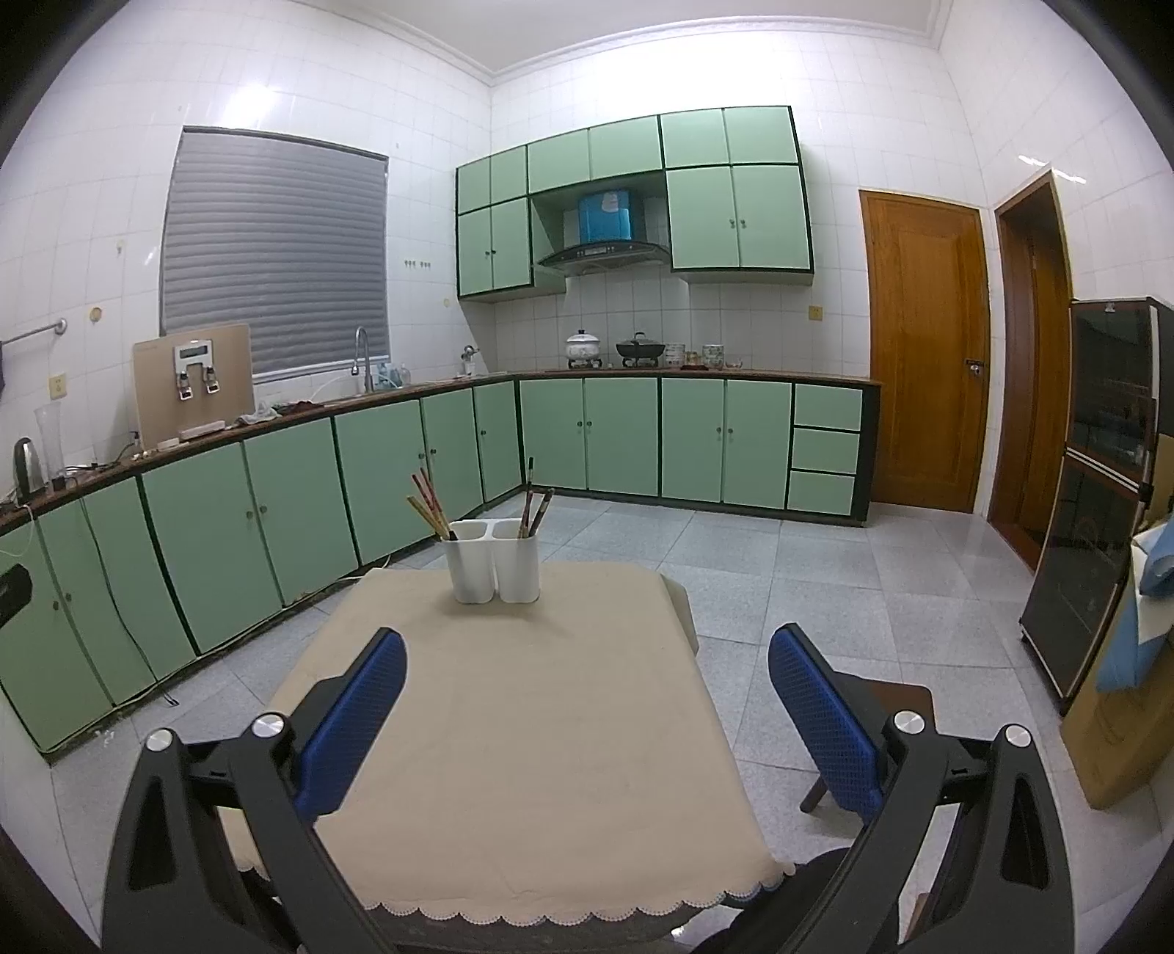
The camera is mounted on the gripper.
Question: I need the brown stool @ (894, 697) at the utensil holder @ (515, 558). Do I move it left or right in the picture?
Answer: Left.

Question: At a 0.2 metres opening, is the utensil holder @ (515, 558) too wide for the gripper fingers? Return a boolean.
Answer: False

